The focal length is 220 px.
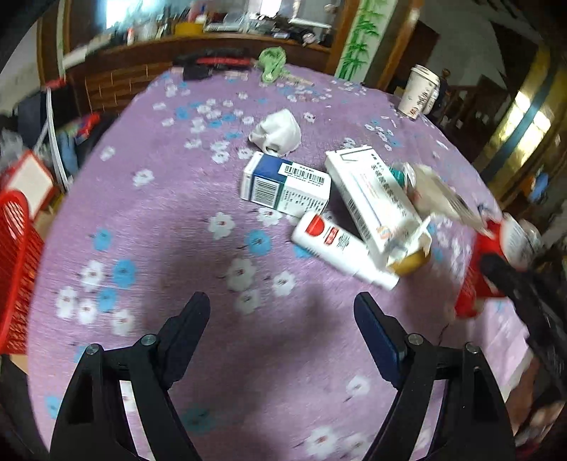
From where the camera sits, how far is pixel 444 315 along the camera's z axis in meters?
0.177

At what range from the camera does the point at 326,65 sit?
0.656 meters

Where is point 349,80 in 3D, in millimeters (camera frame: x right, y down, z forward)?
(328, -757, 829)

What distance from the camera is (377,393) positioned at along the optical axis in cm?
12.7

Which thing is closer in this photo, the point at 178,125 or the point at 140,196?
the point at 140,196

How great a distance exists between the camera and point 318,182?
0.186 metres

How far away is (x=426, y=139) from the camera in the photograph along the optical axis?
0.447 m

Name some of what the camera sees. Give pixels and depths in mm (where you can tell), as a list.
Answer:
- red label [332,236]: 167 mm
- red plastic basket [14,266]
- long white carton [376,202]: 169 mm

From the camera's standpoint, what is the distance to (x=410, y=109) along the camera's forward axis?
1.632 feet

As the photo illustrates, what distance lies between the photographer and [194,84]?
1.125 ft

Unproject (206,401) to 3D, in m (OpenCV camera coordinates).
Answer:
(-0.050, 0.109, 0.106)

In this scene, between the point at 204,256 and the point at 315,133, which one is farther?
the point at 315,133

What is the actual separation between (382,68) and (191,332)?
42.92 inches

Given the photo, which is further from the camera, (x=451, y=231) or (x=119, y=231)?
(x=451, y=231)

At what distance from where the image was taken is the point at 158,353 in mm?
64

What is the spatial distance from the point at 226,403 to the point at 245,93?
17.72 inches

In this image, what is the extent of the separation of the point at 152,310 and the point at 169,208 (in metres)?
0.093

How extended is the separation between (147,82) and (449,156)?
1.065m
